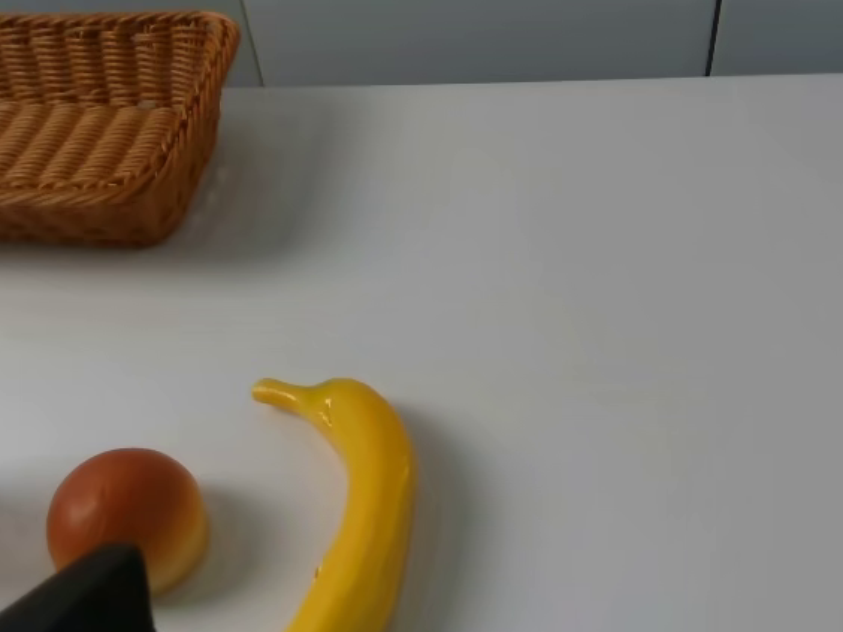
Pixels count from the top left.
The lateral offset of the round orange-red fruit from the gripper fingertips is 14 cm left.
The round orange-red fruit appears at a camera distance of 38 cm.
